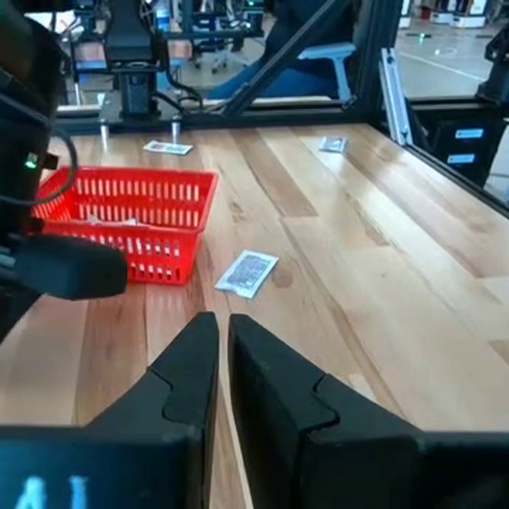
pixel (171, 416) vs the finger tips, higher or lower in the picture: lower
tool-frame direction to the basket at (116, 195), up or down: down
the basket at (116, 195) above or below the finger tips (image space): above
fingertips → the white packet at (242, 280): 10.5in
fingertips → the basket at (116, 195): 13.6in
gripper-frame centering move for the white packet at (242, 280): right: 1.3in / down: 3.5in
